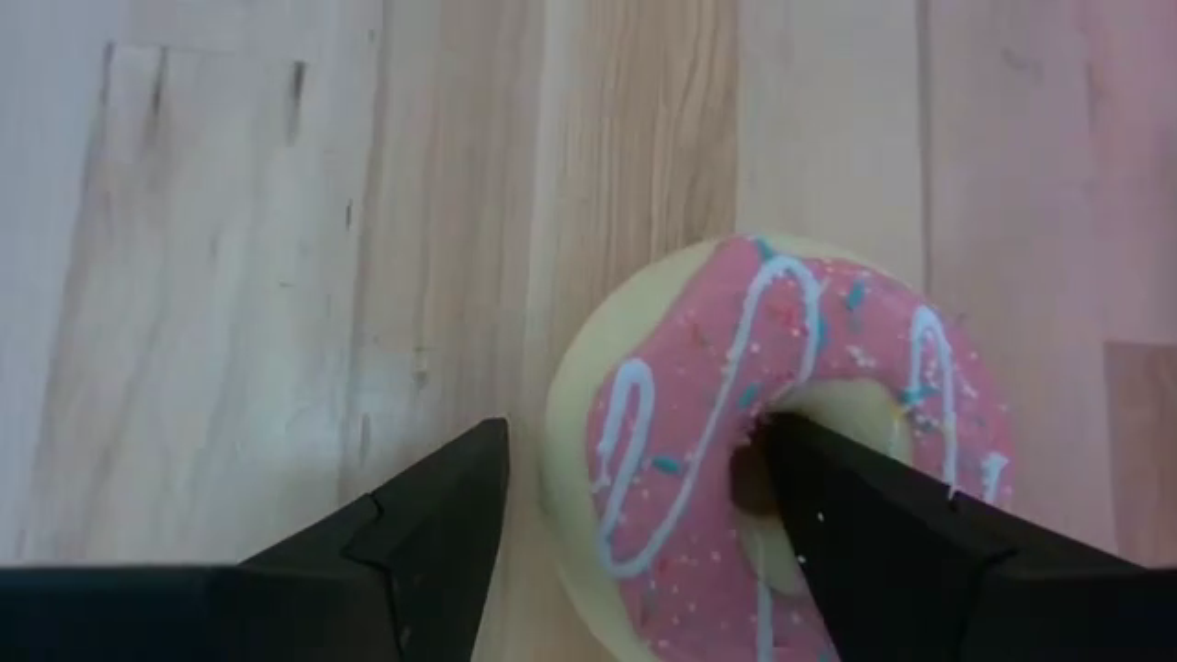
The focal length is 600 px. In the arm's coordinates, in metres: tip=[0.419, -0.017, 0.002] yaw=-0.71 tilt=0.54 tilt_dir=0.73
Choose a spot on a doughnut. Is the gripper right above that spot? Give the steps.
Doughnut: pixel (810, 350)
Going straight down, the gripper lands at: (647, 441)
Offset right in the picture ~ 0.024 m
Offset up in the picture ~ 0.014 m
Picture right, in the arm's axes = (cos(yaw), sin(yaw)) = (cos(-0.71), sin(-0.71)) = (0.758, -0.652)
Picture up, in the arm's axes = (-sin(yaw), cos(yaw)) = (0.652, 0.758)
Move = offset right * picture right + offset up * picture up = 0.024 * (0.758, -0.652) + 0.014 * (0.652, 0.758) = (0.027, -0.005) m
Goal = tip + move = (0.419, -0.017) + (0.027, -0.005) = (0.446, -0.022) m
Distance to move = sqrt(0.027**2 + (-0.005)**2) = 0.027 m
Lined up (within 0.02 m)? 0.027 >= 0.02, so no
